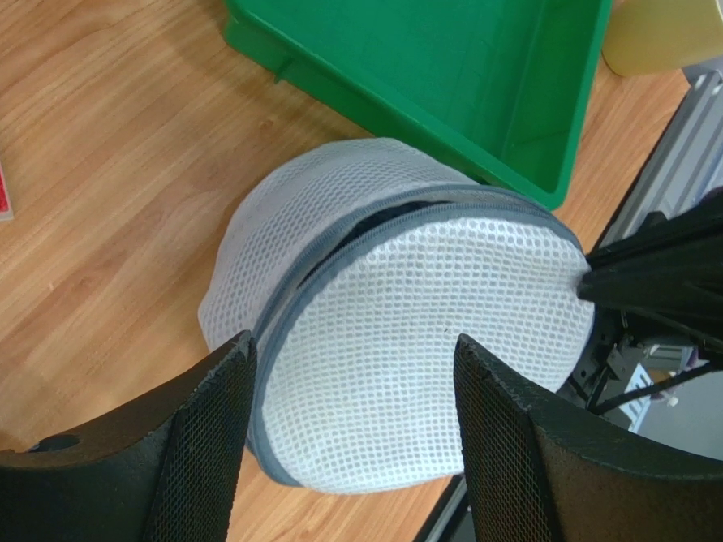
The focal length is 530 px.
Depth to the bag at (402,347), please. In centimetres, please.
~20.3 cm.
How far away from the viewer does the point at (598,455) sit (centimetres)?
~6.9 cm.
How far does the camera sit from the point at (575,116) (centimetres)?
~36.3 cm.
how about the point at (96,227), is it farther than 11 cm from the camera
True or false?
True.
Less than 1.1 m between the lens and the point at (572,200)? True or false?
True.
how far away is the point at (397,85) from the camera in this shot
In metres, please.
~0.361 m.
